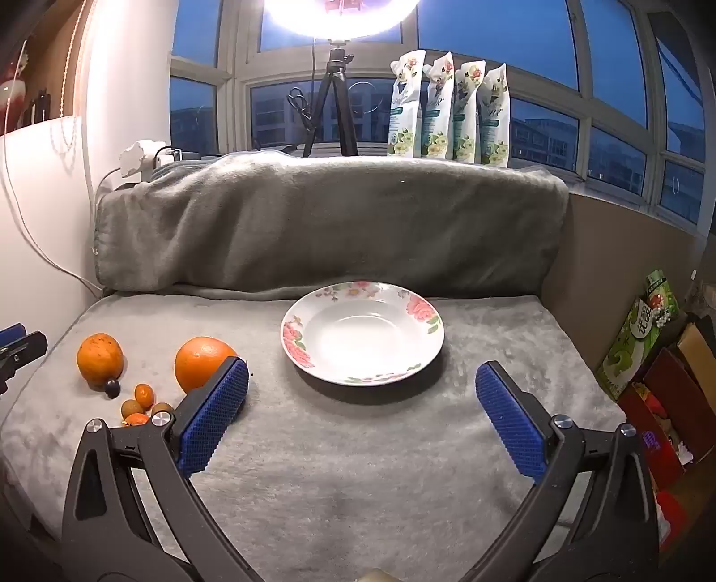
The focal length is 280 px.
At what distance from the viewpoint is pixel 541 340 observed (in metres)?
0.29

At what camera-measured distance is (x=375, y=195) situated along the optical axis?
0.33m

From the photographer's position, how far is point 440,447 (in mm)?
189

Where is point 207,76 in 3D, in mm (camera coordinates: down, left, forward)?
(-734, 543, 658)

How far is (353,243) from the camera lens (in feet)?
1.19

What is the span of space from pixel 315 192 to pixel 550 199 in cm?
32.7

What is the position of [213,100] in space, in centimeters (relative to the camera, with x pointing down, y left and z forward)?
(-72.1, 57.8, 79.8)

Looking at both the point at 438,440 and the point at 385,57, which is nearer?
the point at 438,440

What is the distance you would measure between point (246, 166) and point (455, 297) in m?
0.35

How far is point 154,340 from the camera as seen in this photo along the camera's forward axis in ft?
0.97

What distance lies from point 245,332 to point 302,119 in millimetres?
324

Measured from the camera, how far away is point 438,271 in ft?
1.23

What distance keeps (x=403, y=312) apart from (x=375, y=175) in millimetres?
172

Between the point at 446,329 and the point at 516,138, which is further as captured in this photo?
the point at 516,138

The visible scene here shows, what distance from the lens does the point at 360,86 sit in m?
0.88

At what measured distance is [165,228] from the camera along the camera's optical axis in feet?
1.12

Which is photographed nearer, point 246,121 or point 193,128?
point 193,128
